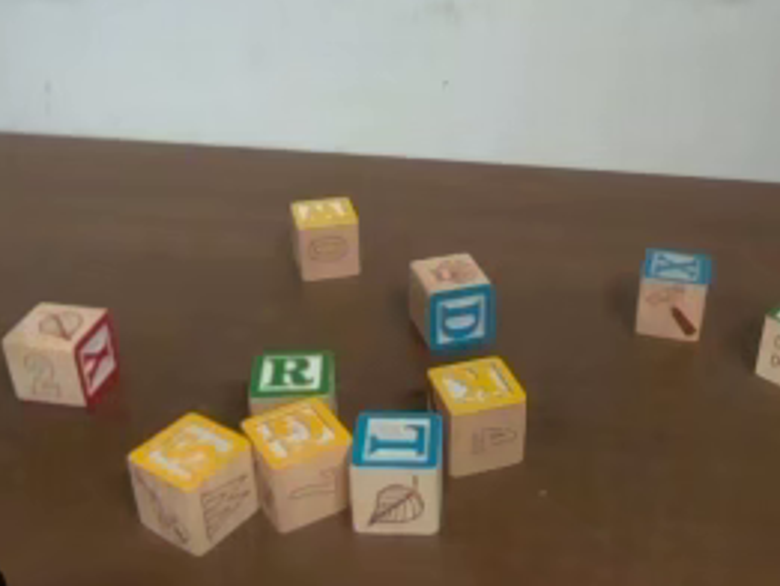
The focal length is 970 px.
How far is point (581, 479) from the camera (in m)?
0.37
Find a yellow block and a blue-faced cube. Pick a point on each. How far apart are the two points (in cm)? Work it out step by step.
Yellow block: pixel (192, 449), depth ≈ 33.2 cm
Blue-faced cube: pixel (398, 438), depth ≈ 34.0 cm
Difference across the image ≈ 7.0 cm
Depth difference = 34.0 - 33.2 = 0.8 cm
Total distance = √(difference across the image² + depth difference²) = √(7.0² + 0.8²) = 7.0 cm
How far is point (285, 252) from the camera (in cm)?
52.6
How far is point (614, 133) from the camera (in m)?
0.63
